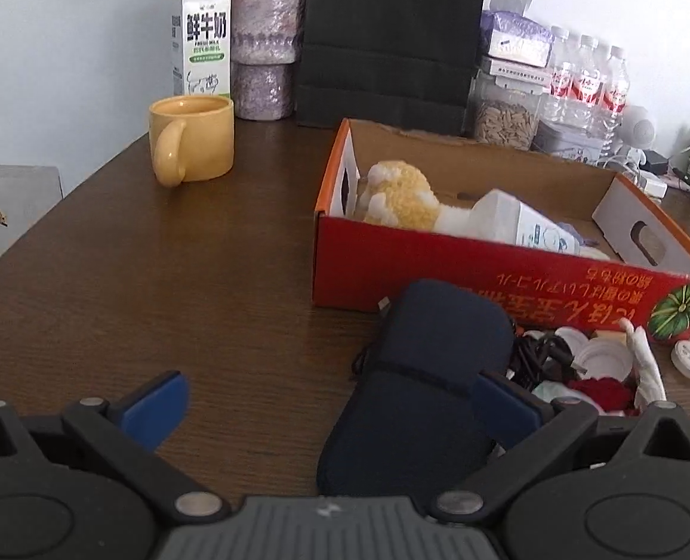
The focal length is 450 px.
**Question:** what is distance of the spot at pixel column 237, row 138 to the camera
No need to be exact.
**Answer:** 59 cm

**Question:** Which is farther away in this picture, the spot at pixel column 72, row 12 or the spot at pixel column 436, row 222?
**Answer:** The spot at pixel column 72, row 12

**Question:** Compute the depth of the spot at pixel column 171, row 122 in camera coordinates. No need to be exact.
**Answer:** 40 cm

**Question:** what is distance of the spot at pixel column 213, row 256 to the camera
No need to be exact.
**Answer:** 35 cm

